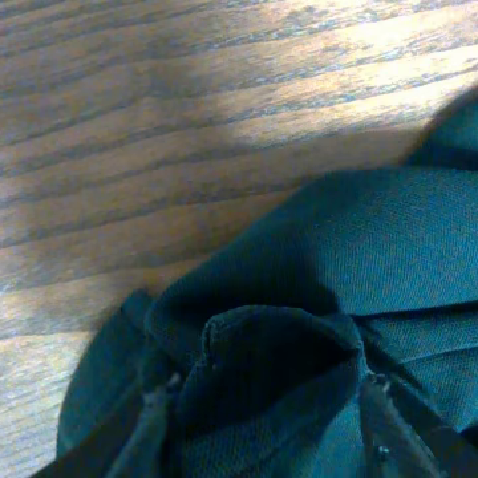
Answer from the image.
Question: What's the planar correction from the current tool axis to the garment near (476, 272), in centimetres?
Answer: 5.9 cm to the right, then 0.9 cm up

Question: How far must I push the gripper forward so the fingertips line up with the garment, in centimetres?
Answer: 3.7 cm

